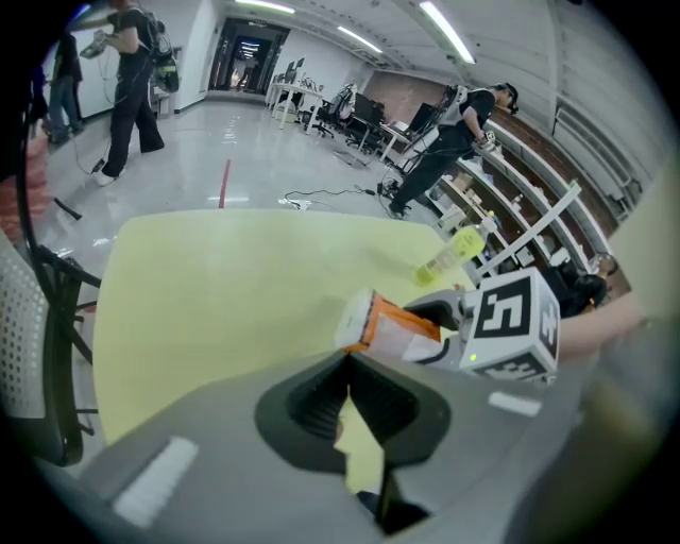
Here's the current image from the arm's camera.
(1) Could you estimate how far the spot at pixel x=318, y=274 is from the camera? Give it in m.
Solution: About 0.270 m.
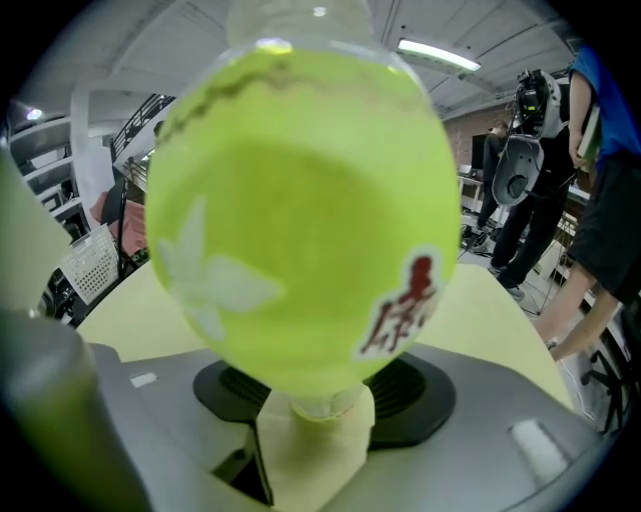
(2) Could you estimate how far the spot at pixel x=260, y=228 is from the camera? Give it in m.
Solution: About 0.052 m.
